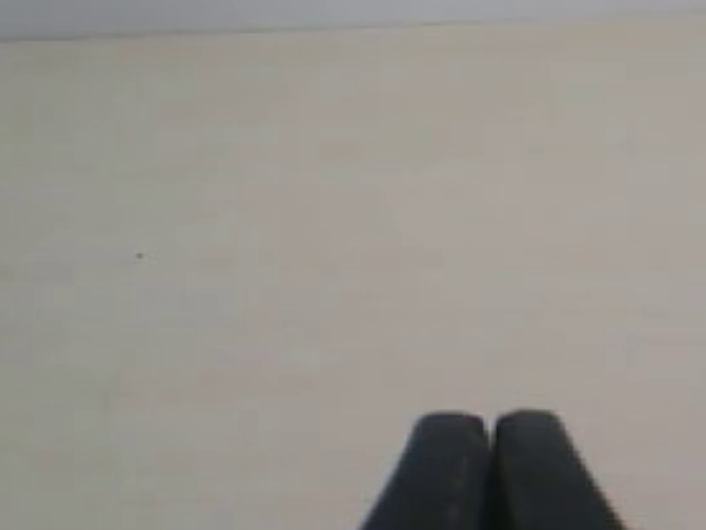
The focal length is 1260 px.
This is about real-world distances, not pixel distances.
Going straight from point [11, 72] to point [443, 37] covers 22.6 centimeters.
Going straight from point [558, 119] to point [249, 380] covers 21.7 centimeters.
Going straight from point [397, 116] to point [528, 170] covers 8.3 centimeters.
